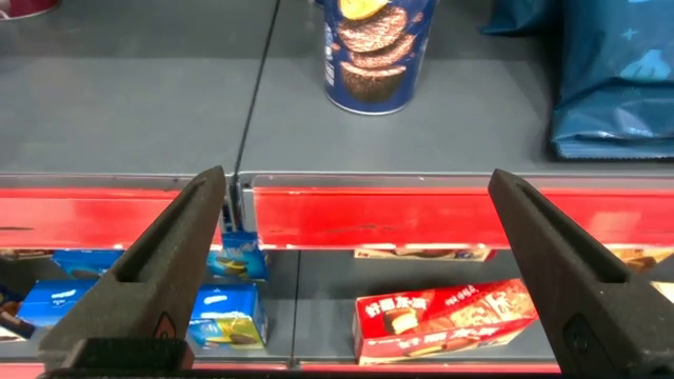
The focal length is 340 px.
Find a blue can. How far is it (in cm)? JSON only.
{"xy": [377, 30], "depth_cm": 20.5}
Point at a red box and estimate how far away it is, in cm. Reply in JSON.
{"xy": [413, 324], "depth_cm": 44.7}
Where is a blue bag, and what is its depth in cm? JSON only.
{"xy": [614, 112], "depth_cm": 19.3}
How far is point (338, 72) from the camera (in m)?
0.24
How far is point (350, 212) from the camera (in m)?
0.20
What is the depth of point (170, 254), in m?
0.08
